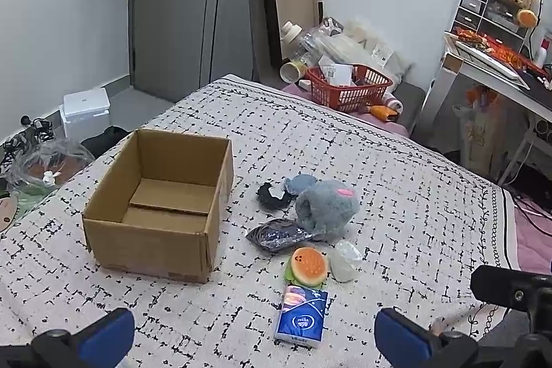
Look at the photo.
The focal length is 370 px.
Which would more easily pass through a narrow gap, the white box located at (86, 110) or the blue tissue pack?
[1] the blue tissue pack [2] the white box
1
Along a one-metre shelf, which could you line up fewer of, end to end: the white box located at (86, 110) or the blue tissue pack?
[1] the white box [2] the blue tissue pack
1
